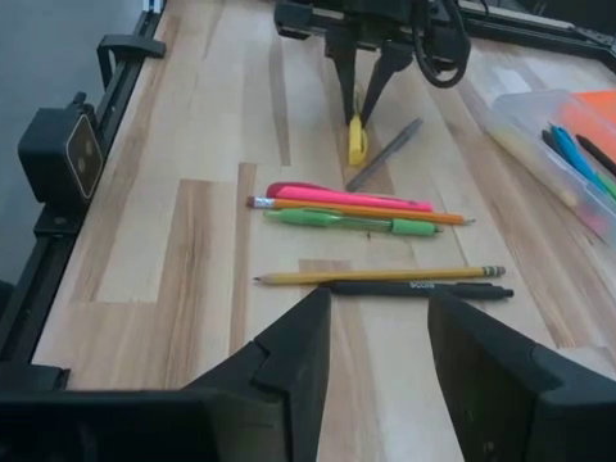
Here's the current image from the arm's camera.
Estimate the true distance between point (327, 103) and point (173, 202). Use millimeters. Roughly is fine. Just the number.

208

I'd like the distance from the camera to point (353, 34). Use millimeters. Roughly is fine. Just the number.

392

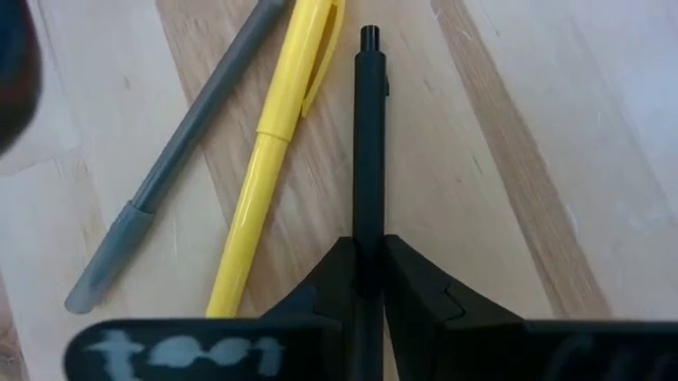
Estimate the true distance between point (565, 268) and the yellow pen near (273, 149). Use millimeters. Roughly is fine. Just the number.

98

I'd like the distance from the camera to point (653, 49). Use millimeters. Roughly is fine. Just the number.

106

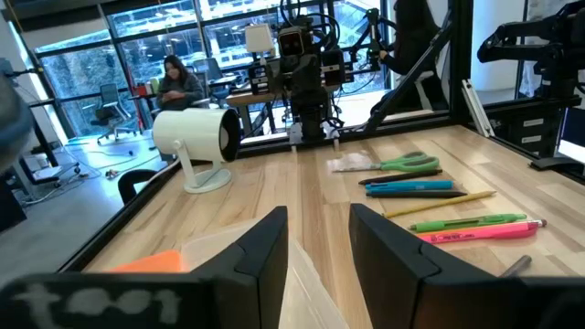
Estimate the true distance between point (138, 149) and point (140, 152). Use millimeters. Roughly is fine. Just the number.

163

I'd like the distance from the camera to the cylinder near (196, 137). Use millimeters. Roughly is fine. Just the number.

560

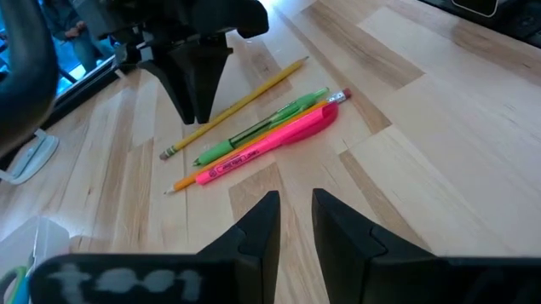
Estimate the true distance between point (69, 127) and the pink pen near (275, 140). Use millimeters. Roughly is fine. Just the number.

503

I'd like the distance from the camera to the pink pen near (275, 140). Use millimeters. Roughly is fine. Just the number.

226

